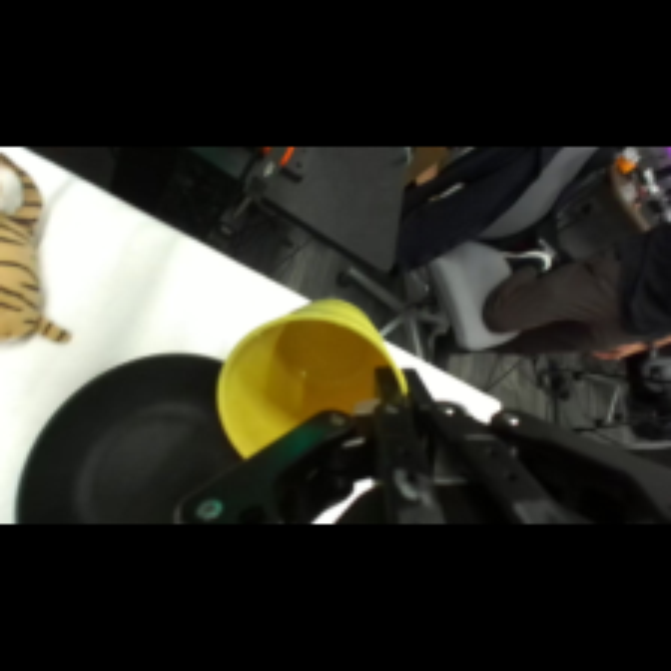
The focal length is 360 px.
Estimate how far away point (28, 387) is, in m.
0.249
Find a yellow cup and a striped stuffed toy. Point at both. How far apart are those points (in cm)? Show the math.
Yellow cup: at (325, 354), depth ≈ 21.0 cm
Striped stuffed toy: at (19, 196), depth ≈ 27.2 cm
Offset across the image ≈ 25.9 cm
Depth offset = 27.2 - 21.0 = 6.2 cm
Total distance = √(offset across the image² + depth offset²) = √(25.9² + 6.2²) = 26.6 cm
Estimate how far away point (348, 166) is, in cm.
51.9
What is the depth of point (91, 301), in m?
0.285
